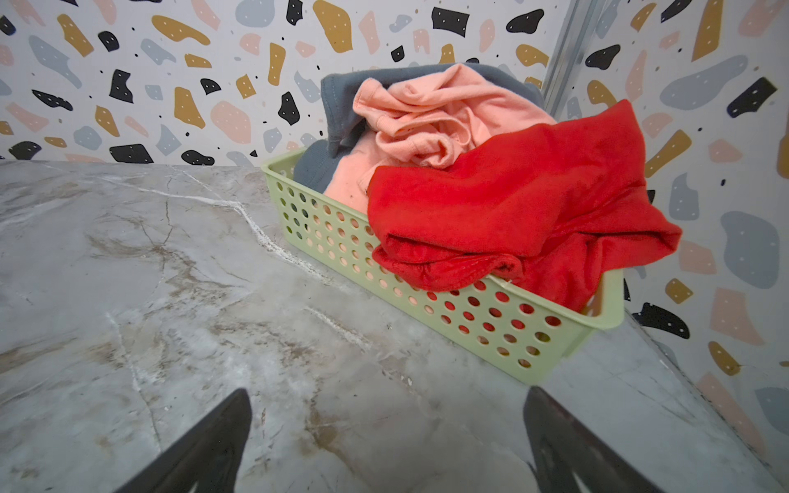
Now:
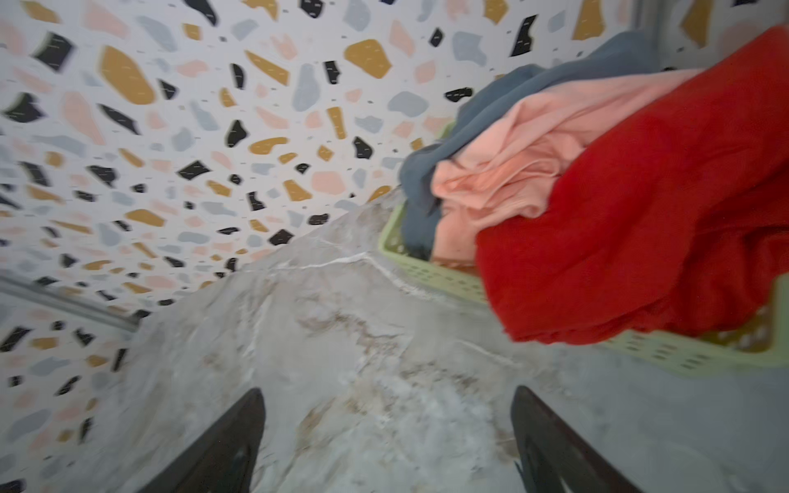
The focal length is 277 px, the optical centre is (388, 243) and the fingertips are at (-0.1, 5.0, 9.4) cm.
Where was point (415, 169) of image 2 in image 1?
[343, 77]
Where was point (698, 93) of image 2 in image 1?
[575, 126]
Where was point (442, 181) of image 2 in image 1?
[366, 96]
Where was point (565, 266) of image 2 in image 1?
[454, 204]
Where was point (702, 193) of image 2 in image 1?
[569, 183]
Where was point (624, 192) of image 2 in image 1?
[515, 165]
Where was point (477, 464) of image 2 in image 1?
[266, 453]
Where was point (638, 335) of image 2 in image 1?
[505, 286]
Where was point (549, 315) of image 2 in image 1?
[430, 226]
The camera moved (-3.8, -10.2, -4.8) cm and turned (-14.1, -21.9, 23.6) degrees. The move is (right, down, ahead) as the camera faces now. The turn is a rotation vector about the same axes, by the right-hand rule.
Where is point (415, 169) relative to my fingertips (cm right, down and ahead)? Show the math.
Match in image 1: (343, 77)
Lens distortion: small
Without the rotation = (343, 77) rotated by (14.1, 21.9, -23.6) degrees = (360, -6)
Parallax in y = -6 - 169 = -175 px
Pixels from centre = -6 - 243 = -249 px
Depth = (focal length * move down - pixels from centre * move ahead) / parallax = (277 * (-10.2) - (-249) * (-4.8)) / (-175) = (-2825.4 - 1195.2) / (-175) = -4020.6 / (-175) = 23.0 cm
Right of the camera: about 2.2 cm
Down from the camera: about -5.8 cm
From the fingertips = (right, down, depth) - fingertips = (2.2, -5.8, 23.0) - (-0.1, 5.0, 9.4) = (2.3, -10.8, 13.6) cm
Between the fingers? no
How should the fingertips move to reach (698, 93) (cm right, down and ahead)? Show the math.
Match in image 1: (575, 126)
Lens distortion: small
Without the rotation = (575, 126) rotated by (14.1, 21.9, -23.6) degrees = (734, -209)
Parallax in y = -209 - 93 = -302 px
Pixels from centre = -209 - 243 = -452 px
Depth = (focal length * move down - pixels from centre * move ahead) / parallax = (277 * (-10.2) - (-452) * (-4.8)) / (-302) = (-2825.4 - 2169.6) / (-302) = -4995 / (-302) = 16.5 cm
Right of the camera: about 18.6 cm
Down from the camera: about -8.4 cm
From the fingertips = (right, down, depth) - fingertips = (18.6, -8.4, 16.5) - (-0.1, 5.0, 9.4) = (18.7, -13.4, 7.1) cm
Between the fingers? no
